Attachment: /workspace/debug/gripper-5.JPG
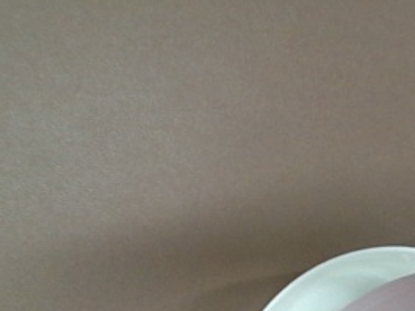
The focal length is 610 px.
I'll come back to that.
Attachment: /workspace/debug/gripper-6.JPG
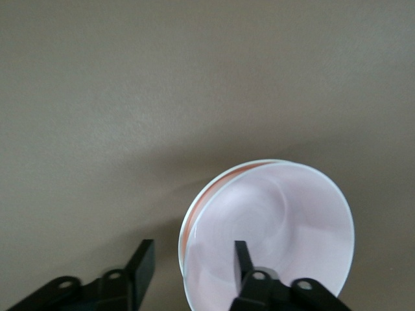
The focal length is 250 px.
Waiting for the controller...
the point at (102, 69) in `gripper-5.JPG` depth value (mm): 250
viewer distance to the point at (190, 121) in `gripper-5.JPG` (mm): 250
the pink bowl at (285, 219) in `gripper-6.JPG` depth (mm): 213
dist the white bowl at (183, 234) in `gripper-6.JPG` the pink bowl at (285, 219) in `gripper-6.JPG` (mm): 88
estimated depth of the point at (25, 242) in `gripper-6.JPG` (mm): 198
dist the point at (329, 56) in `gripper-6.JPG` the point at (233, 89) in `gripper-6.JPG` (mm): 87
